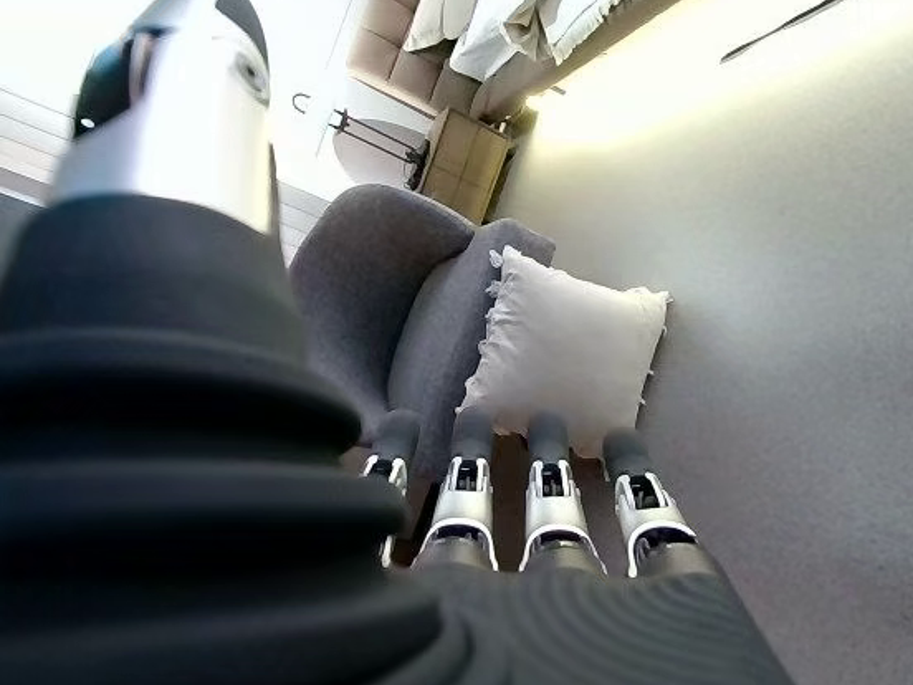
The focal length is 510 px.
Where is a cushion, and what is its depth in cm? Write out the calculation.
Location: (568, 348)
Edge pixels: (487, 334), (646, 380)
Size in the image = √((646 - 487)² + (380 - 334)²) = 166 px
Actual size ≈ 36.1 cm
Depth = focal length · actual size / size in the image = 510 · 36.1 / 166 = 110.9 cm
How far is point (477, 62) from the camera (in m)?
2.65
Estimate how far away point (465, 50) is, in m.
2.59
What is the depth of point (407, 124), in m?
2.96
